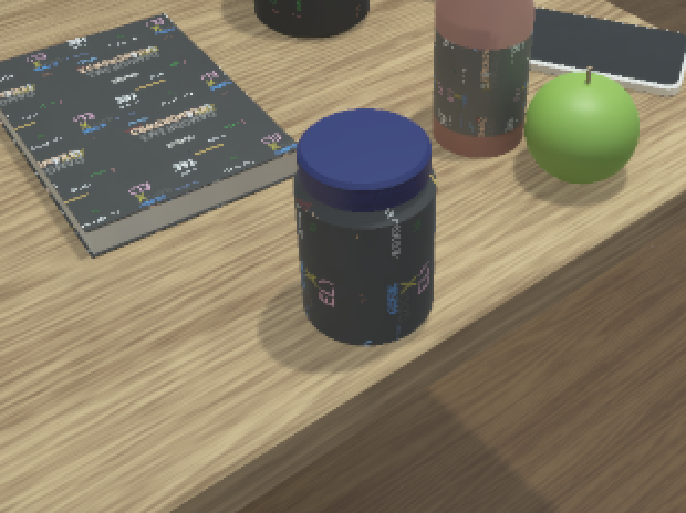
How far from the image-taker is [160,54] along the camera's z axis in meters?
0.624

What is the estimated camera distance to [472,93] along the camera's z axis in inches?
21.20

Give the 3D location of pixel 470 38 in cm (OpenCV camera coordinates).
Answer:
(6.6, -11.3, 51.6)

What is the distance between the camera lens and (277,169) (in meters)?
0.553

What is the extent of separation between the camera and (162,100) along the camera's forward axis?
0.587m

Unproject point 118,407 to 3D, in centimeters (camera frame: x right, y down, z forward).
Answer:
(-9.4, 6.3, 45.0)

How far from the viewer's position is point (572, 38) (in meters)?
0.644

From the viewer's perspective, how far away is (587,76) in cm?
51.4

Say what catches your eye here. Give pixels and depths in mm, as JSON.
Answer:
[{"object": "phone", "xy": [609, 51], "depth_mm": 631}, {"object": "book", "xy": [136, 131], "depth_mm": 566}]

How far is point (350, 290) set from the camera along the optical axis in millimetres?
438

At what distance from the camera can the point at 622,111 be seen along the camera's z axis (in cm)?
51.2
